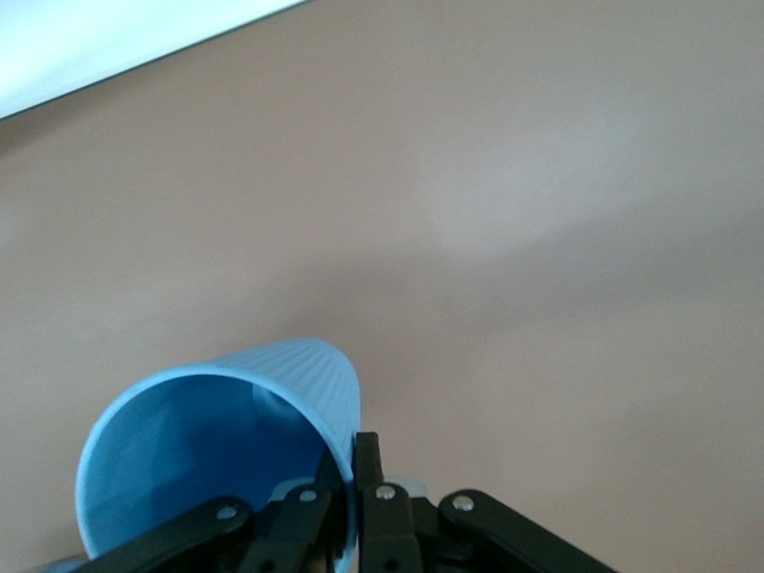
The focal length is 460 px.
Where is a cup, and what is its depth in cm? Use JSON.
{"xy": [236, 424], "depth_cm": 21.4}
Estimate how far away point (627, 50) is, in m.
0.352
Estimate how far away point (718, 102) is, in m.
0.351
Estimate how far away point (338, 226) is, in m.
0.390
